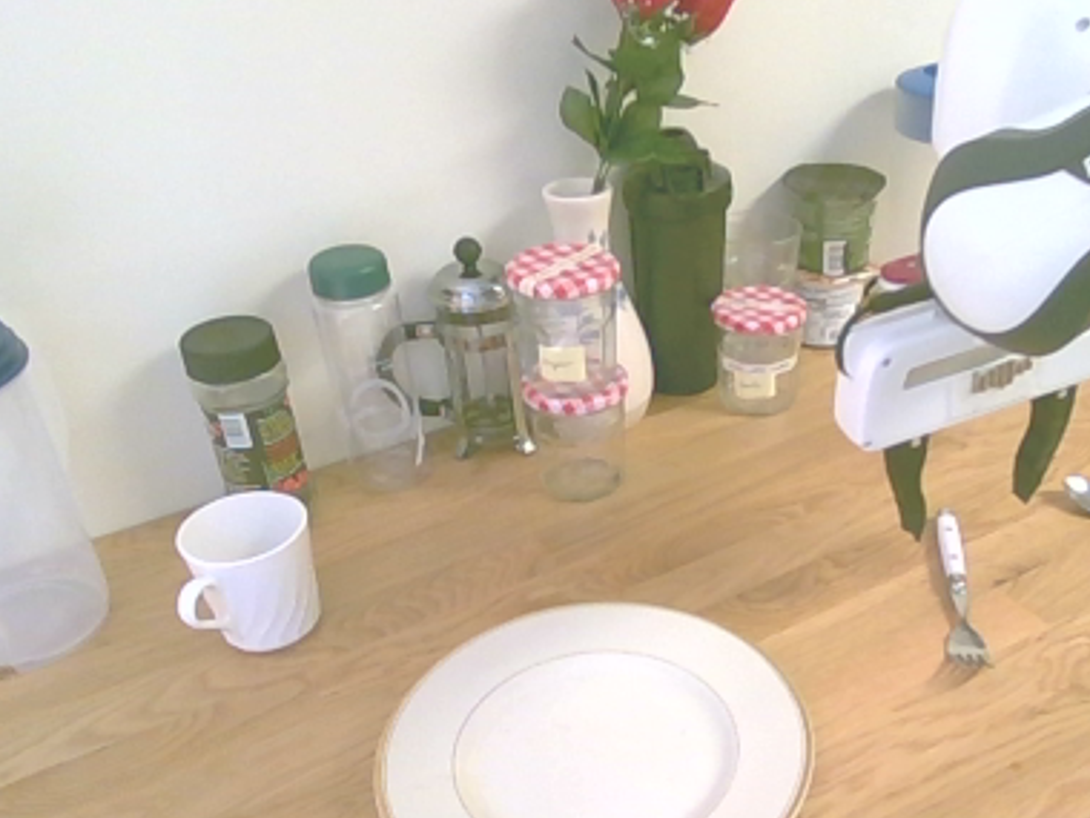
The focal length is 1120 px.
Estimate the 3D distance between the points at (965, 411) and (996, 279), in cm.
21.3
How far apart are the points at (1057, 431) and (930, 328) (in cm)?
15.3
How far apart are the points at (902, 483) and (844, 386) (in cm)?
9.9
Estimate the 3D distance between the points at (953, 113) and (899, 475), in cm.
23.4
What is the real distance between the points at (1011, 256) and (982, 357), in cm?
20.2
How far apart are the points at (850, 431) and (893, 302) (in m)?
0.079
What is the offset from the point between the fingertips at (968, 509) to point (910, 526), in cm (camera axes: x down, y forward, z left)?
1.2, -1.9, 4.3
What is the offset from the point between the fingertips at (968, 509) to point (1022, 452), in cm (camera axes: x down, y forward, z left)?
-3.8, -1.2, -3.4
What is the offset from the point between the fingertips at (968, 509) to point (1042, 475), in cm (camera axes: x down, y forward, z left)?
-2.3, -1.3, -4.7
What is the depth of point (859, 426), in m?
0.658
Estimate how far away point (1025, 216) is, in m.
0.455
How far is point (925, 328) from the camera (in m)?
0.633
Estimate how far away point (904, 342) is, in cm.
63.2
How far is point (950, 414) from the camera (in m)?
0.679
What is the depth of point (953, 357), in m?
0.655
